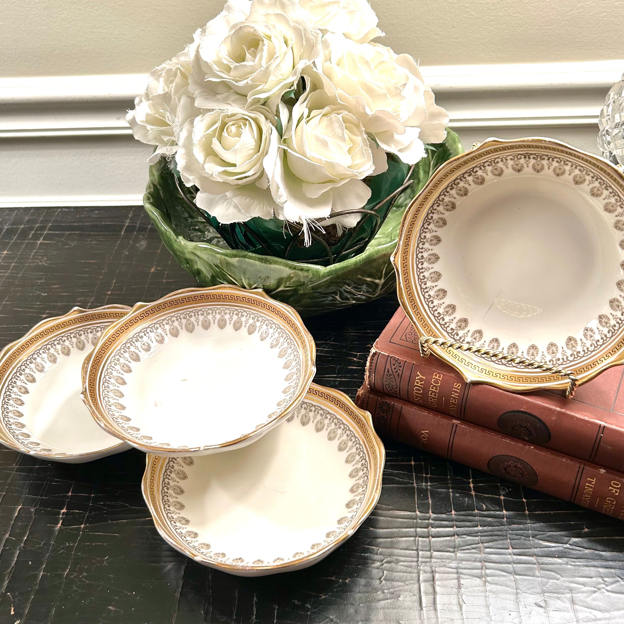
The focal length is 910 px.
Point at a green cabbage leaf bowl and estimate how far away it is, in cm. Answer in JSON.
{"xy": [282, 272], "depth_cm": 62.8}
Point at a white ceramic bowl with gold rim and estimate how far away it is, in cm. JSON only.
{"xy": [273, 490], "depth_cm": 58.8}
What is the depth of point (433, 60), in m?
0.84
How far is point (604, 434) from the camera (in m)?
0.55
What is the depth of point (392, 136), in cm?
59.4
